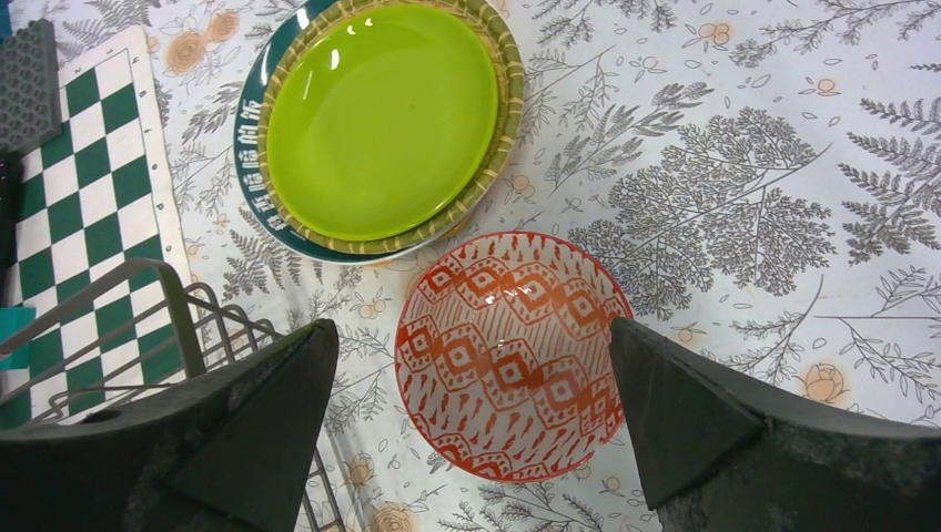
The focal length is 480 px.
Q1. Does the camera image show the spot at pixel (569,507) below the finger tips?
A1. yes

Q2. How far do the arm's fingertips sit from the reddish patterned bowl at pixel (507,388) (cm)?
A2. approximately 13.0 centimetres

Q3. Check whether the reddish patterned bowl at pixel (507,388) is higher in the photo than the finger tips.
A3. no

